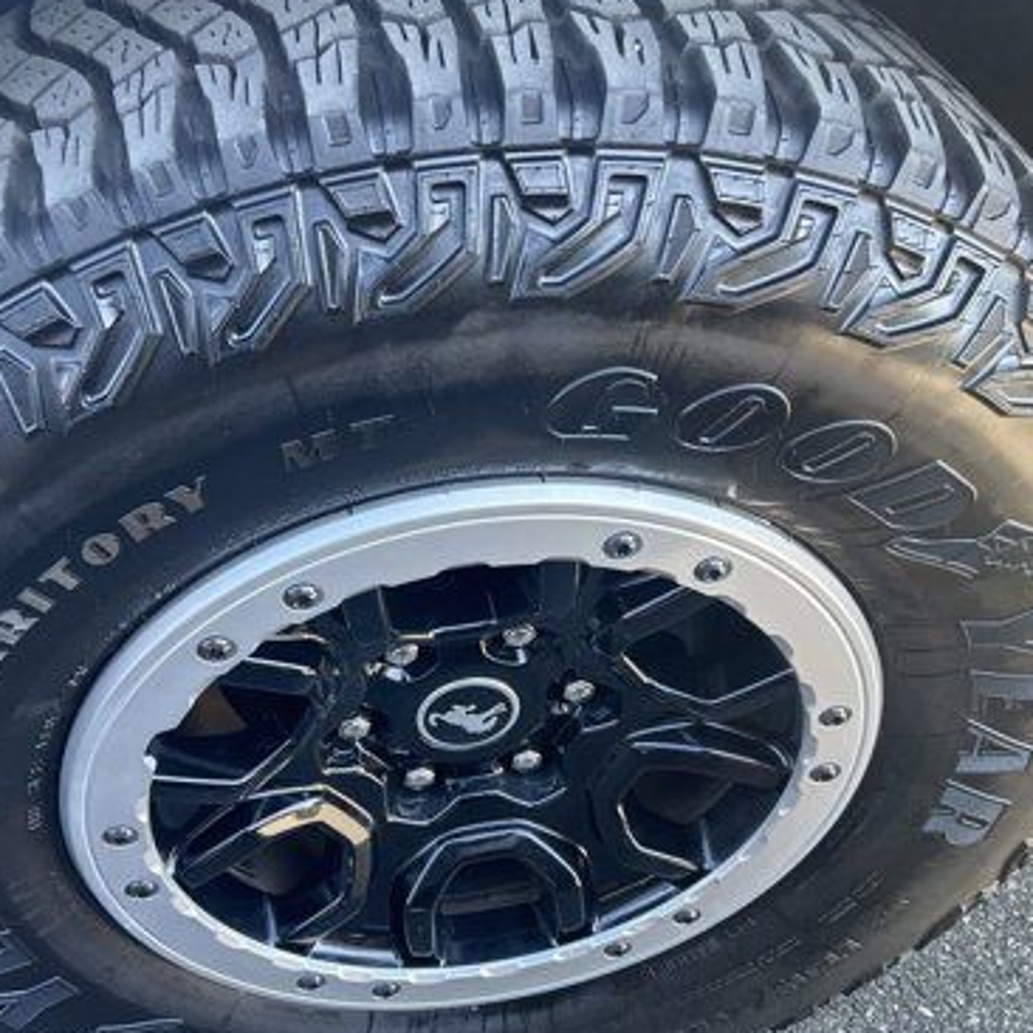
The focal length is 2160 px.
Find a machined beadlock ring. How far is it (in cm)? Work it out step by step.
Location: (472, 743)
Edge pixels: (66, 822), (879, 664)
Apparent size = √((879 - 66)² + (822 - 664)²) = 828 px
Real size ≈ 49.5 cm
Distance = focal length · real size / apparent size = 2160 · 49.5 / 828 = 129.1 cm
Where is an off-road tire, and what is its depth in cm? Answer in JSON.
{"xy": [388, 334], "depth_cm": 110.5}
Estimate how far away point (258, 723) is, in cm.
130.3
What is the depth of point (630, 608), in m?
1.247
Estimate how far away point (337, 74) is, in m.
1.111
